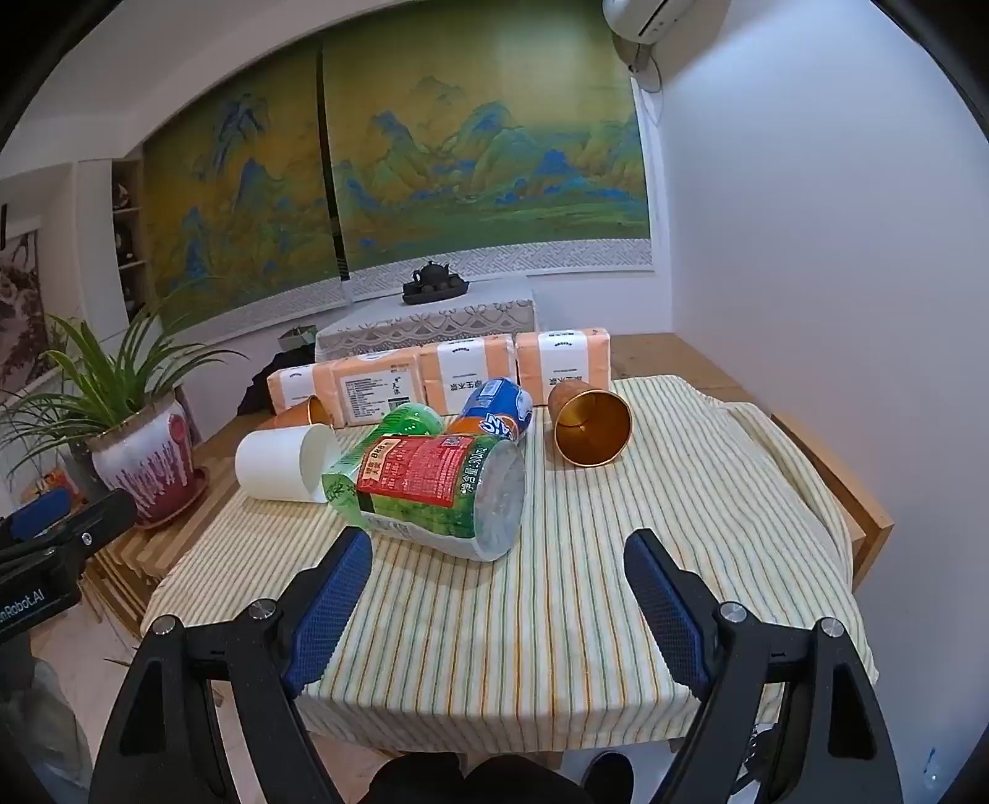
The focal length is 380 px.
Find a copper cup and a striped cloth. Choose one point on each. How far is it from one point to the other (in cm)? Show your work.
Copper cup: at (592, 420), depth ≈ 36.0 cm
Striped cloth: at (533, 649), depth ≈ 19.3 cm
Offset across the image ≈ 15.2 cm
Depth offset = 36.0 - 19.3 = 16.7 cm
Straight-line distance = √(offset across the image² + depth offset²) = √(15.2² + 16.7²) = 22.6 cm
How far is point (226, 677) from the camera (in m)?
0.054
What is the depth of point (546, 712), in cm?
15.6
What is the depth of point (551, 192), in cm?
148.6
